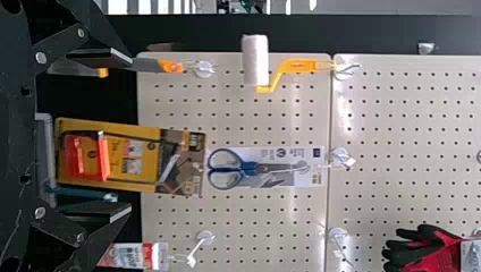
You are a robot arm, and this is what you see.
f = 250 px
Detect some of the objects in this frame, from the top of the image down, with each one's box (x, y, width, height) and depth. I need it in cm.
- white paint roller: [242, 35, 27, 51], 39.3 cm
- beige pegboard: [138, 52, 193, 220], 52.7 cm
- beige pegboard: [327, 54, 154, 218], 51.5 cm
- metal pegboard hook: [185, 60, 33, 18], 49.3 cm
- metal pegboard hook: [332, 63, 30, 17], 50.2 cm
- yellow packaged hacksaw: [56, 118, 149, 78], 44.0 cm
- metal pegboard hook: [330, 147, 26, 22], 51.4 cm
- blue-handled scissors: [208, 148, 89, 42], 43.5 cm
- red black glove: [382, 224, 81, 48], 43.2 cm
- metal pegboard hook: [328, 228, 26, 39], 52.7 cm
- metal pegboard hook: [167, 230, 49, 39], 52.1 cm
- red white tube: [98, 243, 71, 29], 43.5 cm

